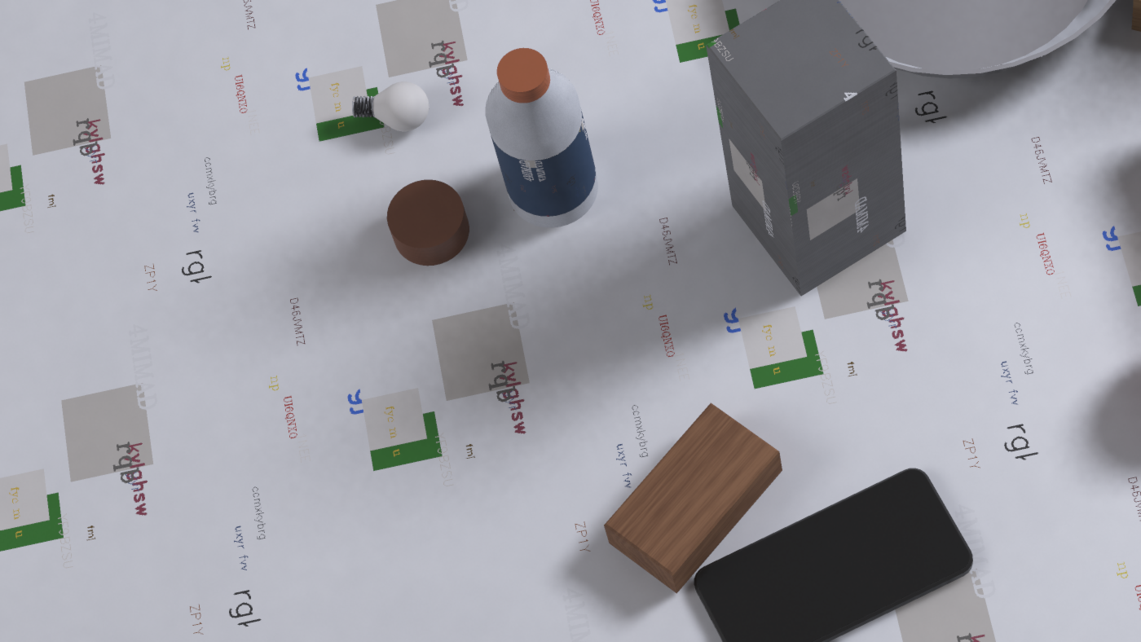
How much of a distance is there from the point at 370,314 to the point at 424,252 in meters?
0.051

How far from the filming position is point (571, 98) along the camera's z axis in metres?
1.910

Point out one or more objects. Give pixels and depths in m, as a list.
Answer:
- cap [428, 222]: 1.979 m
- phone [837, 565]: 1.863 m

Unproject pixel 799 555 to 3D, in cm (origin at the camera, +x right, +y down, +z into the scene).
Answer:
(13.3, 13.6, 186.9)

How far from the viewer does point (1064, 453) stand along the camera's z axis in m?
1.886

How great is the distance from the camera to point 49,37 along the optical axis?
2.103 metres

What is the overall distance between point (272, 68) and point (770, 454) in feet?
1.437

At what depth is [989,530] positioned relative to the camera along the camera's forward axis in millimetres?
1870

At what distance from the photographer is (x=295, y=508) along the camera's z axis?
1931 millimetres

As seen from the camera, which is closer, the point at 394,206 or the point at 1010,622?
the point at 1010,622

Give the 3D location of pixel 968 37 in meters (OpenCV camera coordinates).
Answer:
(0.249, -0.177, 2.013)

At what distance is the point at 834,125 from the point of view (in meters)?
1.802

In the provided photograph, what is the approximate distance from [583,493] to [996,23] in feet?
1.319

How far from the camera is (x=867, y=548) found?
6.121 feet

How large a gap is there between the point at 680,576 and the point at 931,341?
0.215 meters

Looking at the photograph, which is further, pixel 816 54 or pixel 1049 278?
pixel 1049 278

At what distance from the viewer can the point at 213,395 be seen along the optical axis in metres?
1.972
